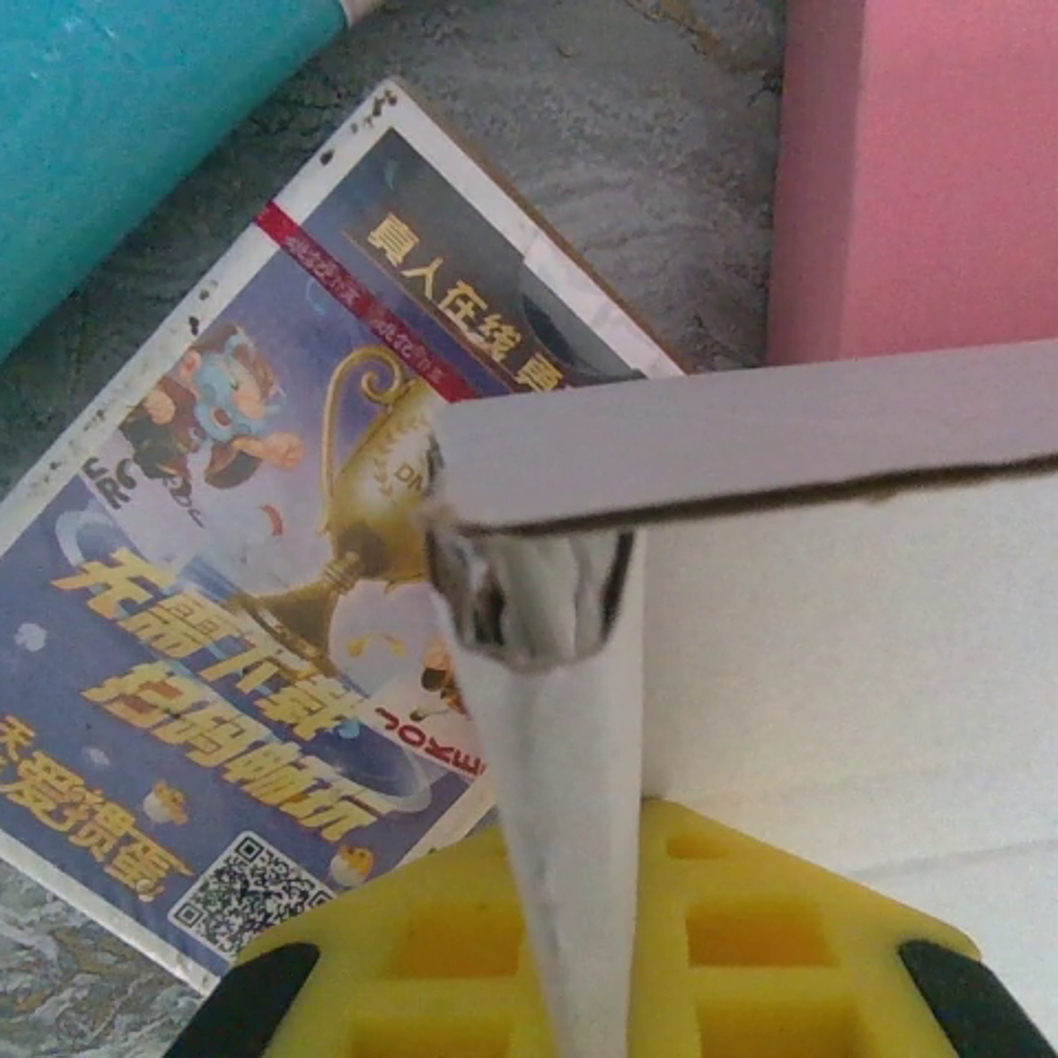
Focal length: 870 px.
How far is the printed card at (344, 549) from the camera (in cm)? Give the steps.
Physical size ≈ 8.7 cm
Endpoints: (43, 885), (589, 279)
Apparent size = √((589 - 43)² + (885 - 279)²) = 816 px
Distance = focal length × physical size / apparent size = 870 × 8.7 / 816 = 9.3 cm
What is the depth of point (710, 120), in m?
0.109
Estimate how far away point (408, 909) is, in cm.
6.9
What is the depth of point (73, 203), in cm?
7.5
